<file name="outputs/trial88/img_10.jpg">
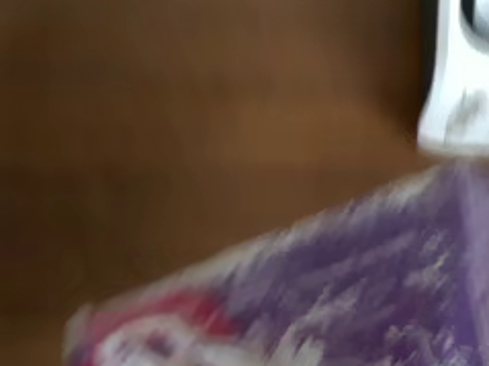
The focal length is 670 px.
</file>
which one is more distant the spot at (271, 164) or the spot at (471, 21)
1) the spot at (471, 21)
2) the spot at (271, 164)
2
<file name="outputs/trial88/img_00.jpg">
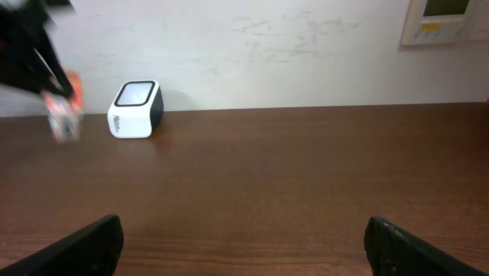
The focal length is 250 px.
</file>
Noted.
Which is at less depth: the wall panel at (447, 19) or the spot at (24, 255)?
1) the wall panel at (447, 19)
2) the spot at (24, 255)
2
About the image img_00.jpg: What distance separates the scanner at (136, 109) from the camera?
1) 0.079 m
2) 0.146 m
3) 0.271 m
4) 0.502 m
4
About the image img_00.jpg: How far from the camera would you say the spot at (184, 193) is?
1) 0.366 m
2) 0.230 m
1
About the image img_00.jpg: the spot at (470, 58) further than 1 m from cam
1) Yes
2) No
2
